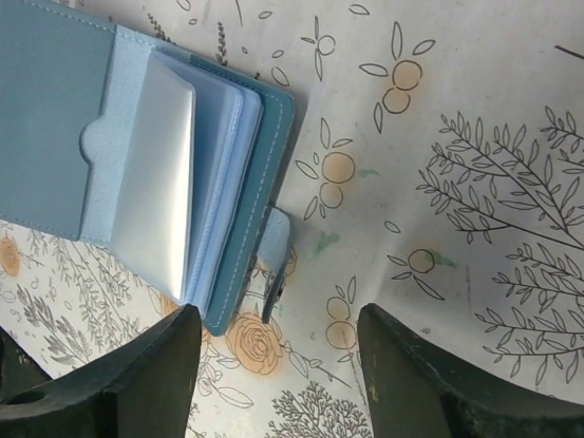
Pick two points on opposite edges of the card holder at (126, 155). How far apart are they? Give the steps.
Real size ~ 10.4 cm
Opposite edges: (71, 238), (153, 39)
Size in pixels = sqrt((153 - 71)**2 + (238 - 39)**2) = 215 px
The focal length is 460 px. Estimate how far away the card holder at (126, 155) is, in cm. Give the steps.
Depth = focal length * real size / size in pixels = 460 * 10.4 / 215 = 22.3 cm
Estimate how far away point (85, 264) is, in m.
0.259
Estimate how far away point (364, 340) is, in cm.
13.9
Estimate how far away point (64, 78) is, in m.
0.198
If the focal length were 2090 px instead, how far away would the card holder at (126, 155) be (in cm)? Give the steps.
Depth = focal length * real size / size in pixels = 2090 * 10.4 / 215 = 101.1 cm
